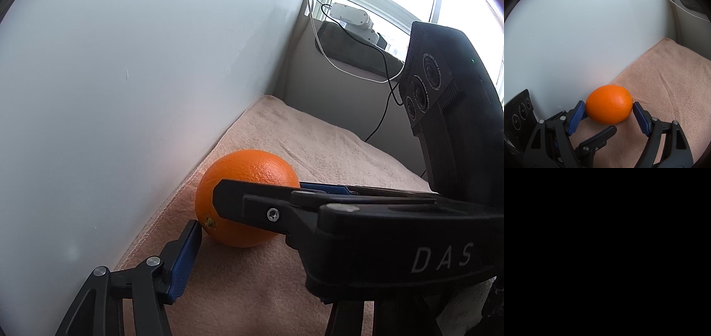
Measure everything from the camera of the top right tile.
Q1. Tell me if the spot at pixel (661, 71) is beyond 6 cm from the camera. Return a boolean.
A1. true

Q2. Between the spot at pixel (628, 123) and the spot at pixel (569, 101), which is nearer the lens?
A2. the spot at pixel (628, 123)

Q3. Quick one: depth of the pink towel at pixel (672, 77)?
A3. 10.5 cm

